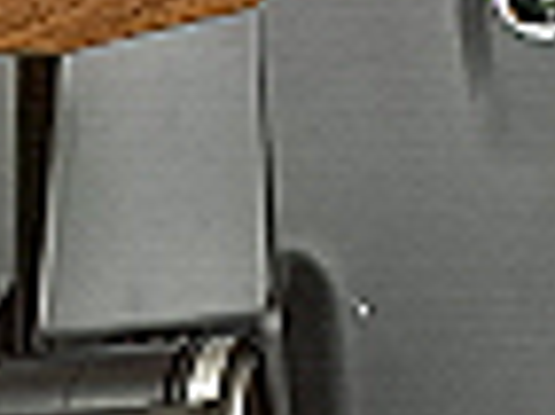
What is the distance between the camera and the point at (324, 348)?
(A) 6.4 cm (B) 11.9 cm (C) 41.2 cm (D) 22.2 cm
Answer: (C) 41.2 cm
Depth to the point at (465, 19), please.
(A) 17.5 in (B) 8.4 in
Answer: (A) 17.5 in
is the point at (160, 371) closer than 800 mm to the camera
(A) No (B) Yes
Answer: (B) Yes
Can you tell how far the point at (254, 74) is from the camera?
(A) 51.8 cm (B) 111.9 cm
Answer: (A) 51.8 cm
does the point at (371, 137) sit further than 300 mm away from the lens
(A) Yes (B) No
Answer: (A) Yes
